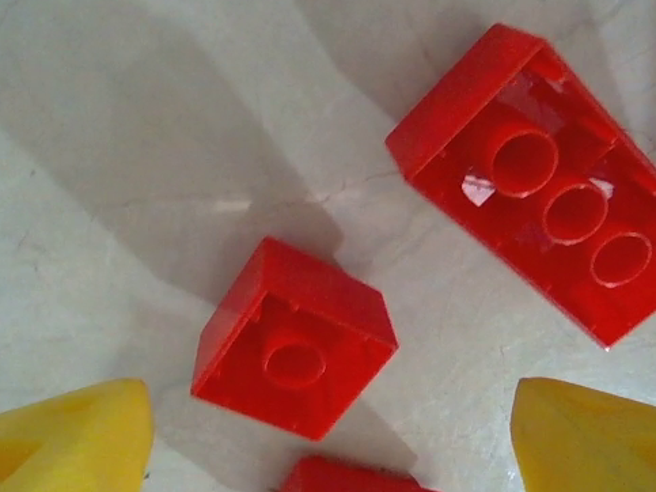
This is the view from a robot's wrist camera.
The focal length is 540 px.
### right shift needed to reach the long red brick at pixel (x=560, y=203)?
Yes

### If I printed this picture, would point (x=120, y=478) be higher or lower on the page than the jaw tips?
Lower

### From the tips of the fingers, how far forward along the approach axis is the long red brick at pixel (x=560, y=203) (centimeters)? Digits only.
2

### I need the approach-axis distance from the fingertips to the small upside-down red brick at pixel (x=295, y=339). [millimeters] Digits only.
16

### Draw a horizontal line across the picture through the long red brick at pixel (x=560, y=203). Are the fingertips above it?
No

